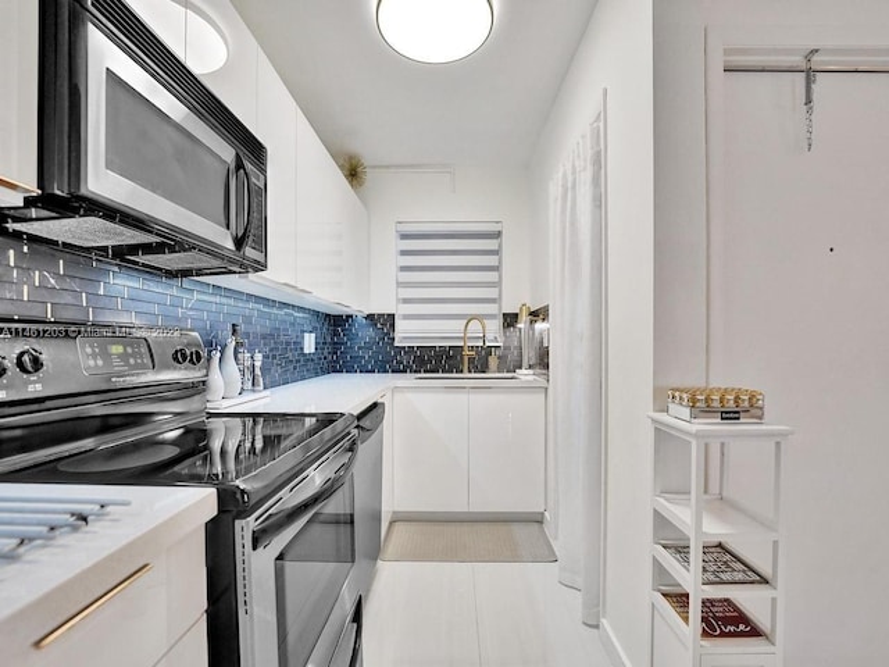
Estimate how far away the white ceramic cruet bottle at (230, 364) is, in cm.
201.0
